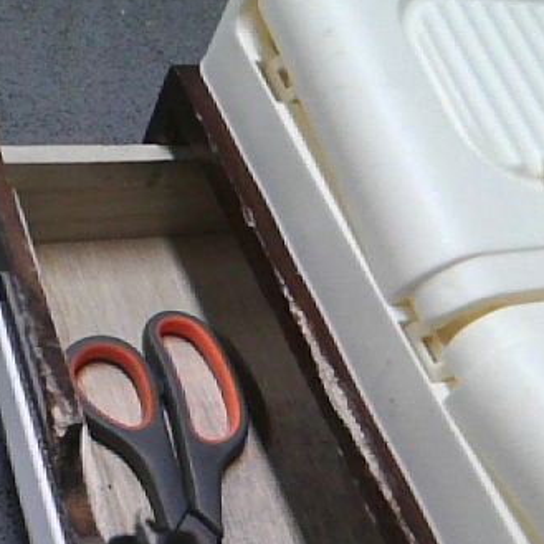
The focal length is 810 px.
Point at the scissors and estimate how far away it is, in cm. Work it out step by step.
Location: (177, 460)
Opposite edges: (128, 462), (247, 422)
Span in the image = sqrt((247 - 128)**2 + (462 - 422)**2) = 126 px
Actual span ~ 5.0 cm
Depth = focal length * actual span / span in the image = 810 * 5.0 / 126 = 32.1 cm
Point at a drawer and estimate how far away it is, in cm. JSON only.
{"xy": [101, 237], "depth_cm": 36.5}
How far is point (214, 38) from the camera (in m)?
0.30
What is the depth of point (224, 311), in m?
0.35
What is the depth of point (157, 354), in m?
0.33
